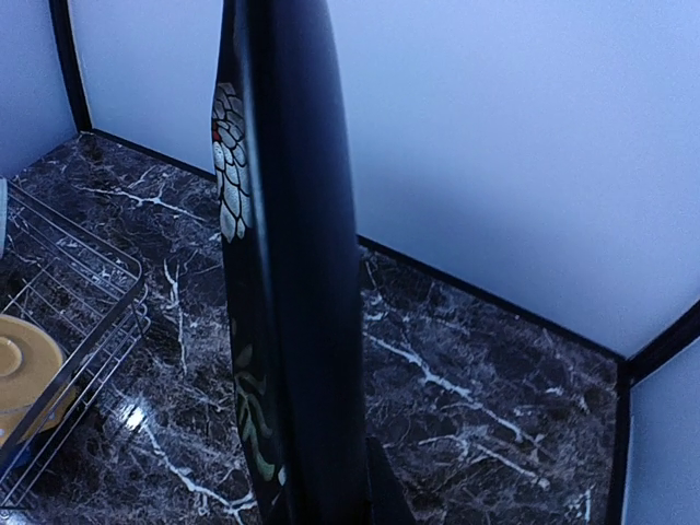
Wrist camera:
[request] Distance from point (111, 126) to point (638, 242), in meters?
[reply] I get 0.95 meters.
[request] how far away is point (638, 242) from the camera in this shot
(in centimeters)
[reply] That's 36 centimeters.
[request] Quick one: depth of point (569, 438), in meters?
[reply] Looks like 0.36 meters.
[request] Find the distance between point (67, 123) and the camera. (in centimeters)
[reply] It's roughly 65 centimeters from the lens.
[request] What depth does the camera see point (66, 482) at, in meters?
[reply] Approximately 0.26 meters.
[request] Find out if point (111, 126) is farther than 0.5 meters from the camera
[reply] yes
